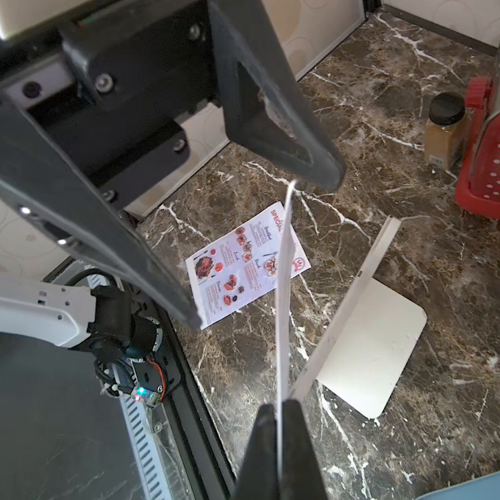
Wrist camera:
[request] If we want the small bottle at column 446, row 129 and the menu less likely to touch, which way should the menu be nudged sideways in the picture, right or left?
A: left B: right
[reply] A
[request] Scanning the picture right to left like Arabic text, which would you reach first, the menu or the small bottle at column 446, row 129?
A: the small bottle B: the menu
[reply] A
